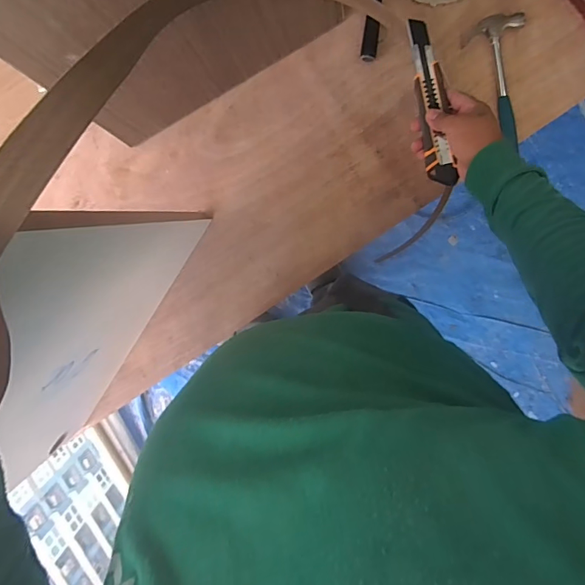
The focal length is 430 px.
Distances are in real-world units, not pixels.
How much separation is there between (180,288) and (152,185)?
16.9 centimetres

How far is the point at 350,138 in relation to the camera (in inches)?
25.90

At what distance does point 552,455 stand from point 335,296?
0.38 meters

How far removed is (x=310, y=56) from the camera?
0.63 meters

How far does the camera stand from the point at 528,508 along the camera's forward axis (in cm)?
17.2

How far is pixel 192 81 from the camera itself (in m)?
0.59

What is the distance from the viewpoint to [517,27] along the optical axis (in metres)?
0.59

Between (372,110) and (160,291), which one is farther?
(160,291)

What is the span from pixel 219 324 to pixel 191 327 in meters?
0.04

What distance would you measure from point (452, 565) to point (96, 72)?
1.054ft

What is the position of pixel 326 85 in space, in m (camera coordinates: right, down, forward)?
(0.056, -0.337, 0.641)

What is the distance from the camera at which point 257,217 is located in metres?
0.69

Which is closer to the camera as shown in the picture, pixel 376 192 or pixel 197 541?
pixel 197 541

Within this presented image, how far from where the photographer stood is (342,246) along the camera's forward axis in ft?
2.25

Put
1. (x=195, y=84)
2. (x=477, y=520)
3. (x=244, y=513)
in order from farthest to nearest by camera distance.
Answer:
(x=195, y=84)
(x=244, y=513)
(x=477, y=520)

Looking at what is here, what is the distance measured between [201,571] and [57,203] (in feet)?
2.04

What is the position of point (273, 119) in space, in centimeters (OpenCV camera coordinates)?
(-2.9, -28.1, 65.4)

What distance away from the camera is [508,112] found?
619 mm

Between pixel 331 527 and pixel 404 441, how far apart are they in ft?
0.15

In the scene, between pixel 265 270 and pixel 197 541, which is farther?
pixel 265 270

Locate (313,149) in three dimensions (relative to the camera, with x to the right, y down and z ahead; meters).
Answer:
(0.035, -0.235, 0.663)

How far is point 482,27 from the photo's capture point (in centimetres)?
59.8

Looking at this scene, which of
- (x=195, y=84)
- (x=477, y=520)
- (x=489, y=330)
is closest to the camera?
(x=477, y=520)
